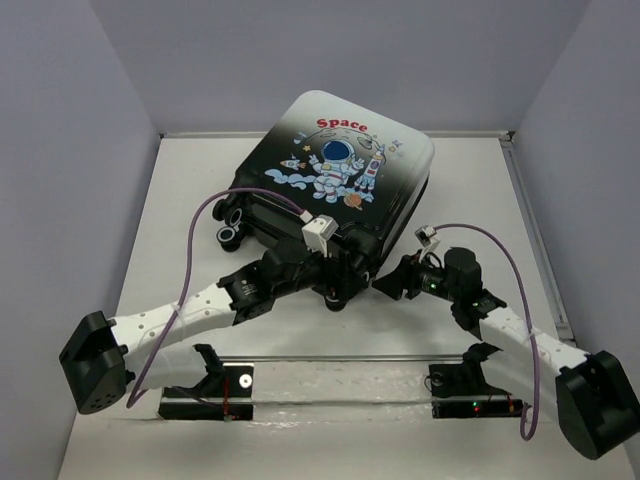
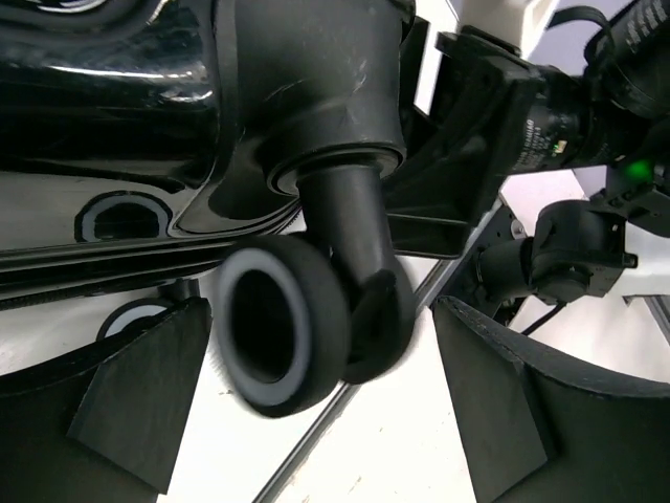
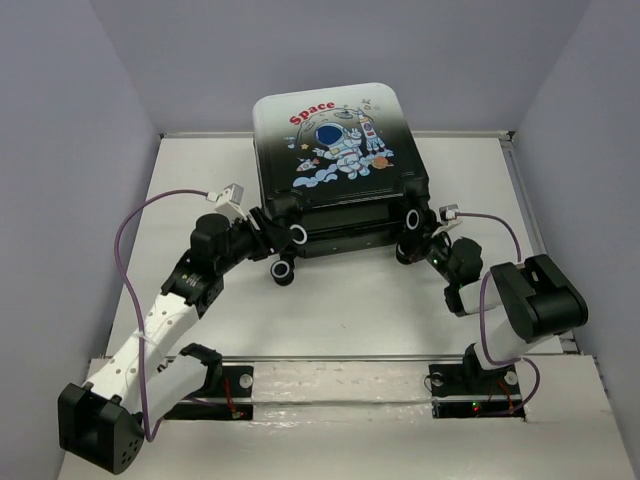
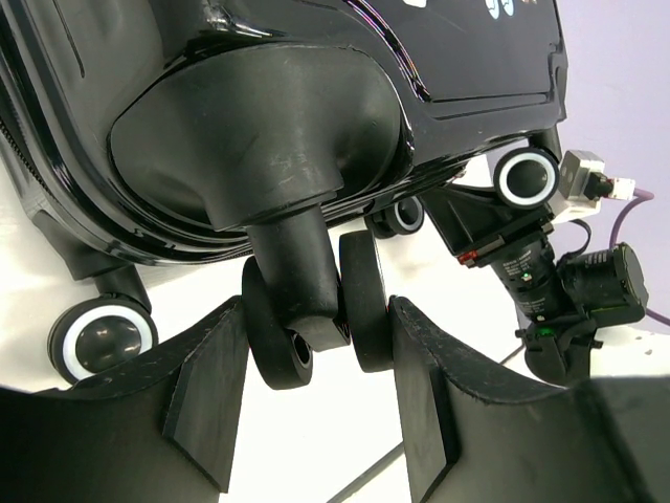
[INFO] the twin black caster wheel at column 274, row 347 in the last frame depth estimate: 0.123 meters
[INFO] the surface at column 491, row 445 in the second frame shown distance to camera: 0.099 meters
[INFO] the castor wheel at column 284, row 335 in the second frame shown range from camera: 0.120 meters
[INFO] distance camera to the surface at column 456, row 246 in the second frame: 0.237 meters
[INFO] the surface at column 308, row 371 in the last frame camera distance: 0.133 meters
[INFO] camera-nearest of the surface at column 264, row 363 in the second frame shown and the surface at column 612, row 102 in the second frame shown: The surface at column 264, row 363 in the second frame shown
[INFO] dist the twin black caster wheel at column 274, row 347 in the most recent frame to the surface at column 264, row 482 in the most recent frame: 0.277 meters
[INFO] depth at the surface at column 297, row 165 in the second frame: 0.120 meters
